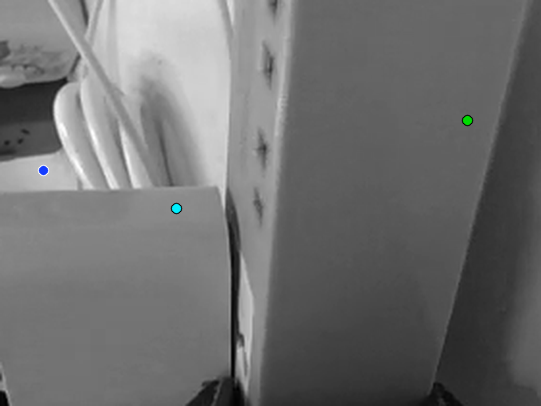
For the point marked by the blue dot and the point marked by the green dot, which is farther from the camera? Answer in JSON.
{"value": "point marked by the blue dot"}
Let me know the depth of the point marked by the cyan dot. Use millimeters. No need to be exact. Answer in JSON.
{"value_mm": 136}
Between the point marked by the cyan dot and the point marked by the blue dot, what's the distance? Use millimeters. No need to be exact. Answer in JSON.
{"value_mm": 371}
